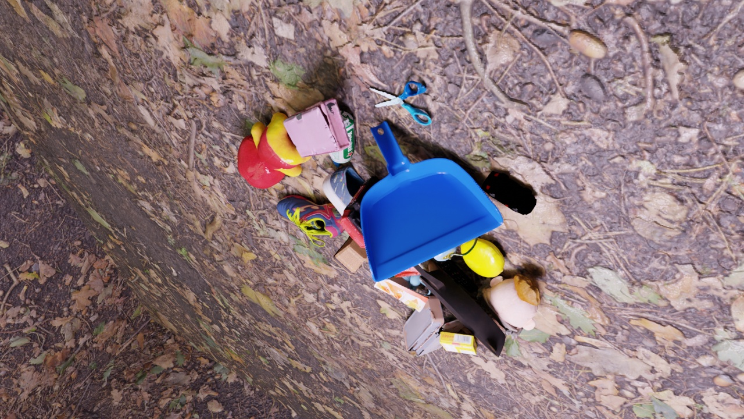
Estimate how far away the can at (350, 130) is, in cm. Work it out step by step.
Endpoints: (351, 114), (336, 165)
Real size ≈ 10.2 cm
Apparent size = √((351 − 336)² + (165 − 114)²) = 53 px
Focal length ≈ 530 px
Distance from the camera = focal length × real size / apparent size = 530 × 10.2 / 53 = 102.0 cm
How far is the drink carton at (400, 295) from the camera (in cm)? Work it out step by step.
Endpoints: (376, 282), (424, 306)
Real size ≈ 12.7 cm
Apparent size = √((424 − 376)² + (306 − 282)²) = 54 px
Distance from the camera = focal length × real size / apparent size = 530 × 12.7 / 54 = 124.6 cm
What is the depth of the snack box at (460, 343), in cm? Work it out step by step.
Endpoints: (439, 340), (477, 345)
Real size ≈ 9.0 cm
Apparent size = √((477 − 439)² + (345 − 340)²) = 38 px
Distance from the camera = focal length × real size / apparent size = 530 × 9.0 / 38 = 125.5 cm
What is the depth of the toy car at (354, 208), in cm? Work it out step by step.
Endpoints: (375, 176), (359, 246)
Real size ≈ 13.9 cm
Apparent size = √((375 − 359)² + (246 − 176)²) = 72 px
Distance from the camera = focal length × real size / apparent size = 530 × 13.9 / 72 = 102.3 cm
